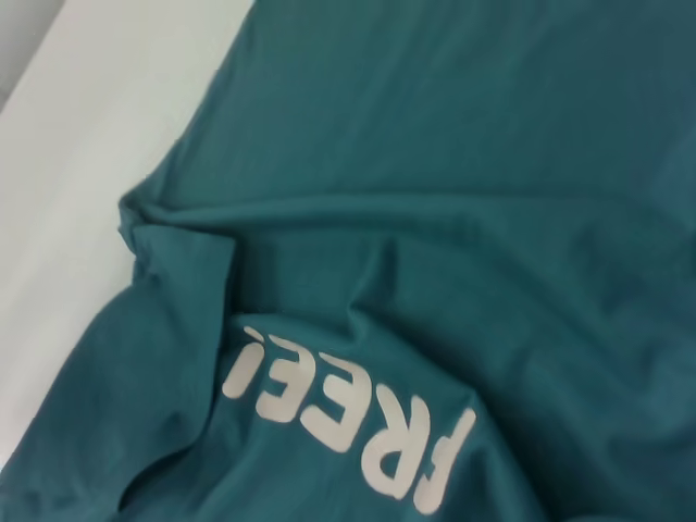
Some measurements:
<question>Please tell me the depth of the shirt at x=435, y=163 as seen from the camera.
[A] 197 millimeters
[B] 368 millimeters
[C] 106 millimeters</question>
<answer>B</answer>
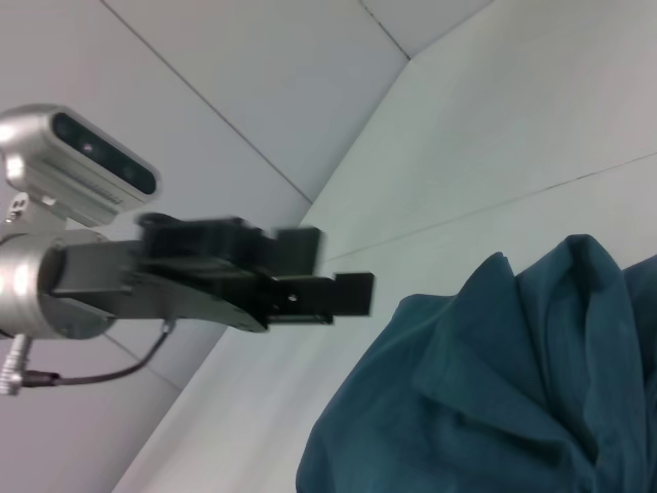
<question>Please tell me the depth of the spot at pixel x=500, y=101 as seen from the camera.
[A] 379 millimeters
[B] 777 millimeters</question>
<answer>B</answer>
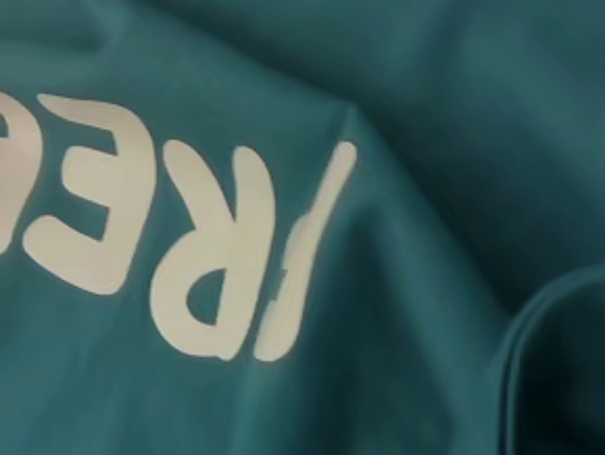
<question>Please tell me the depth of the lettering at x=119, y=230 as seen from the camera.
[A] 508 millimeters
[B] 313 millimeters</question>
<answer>B</answer>
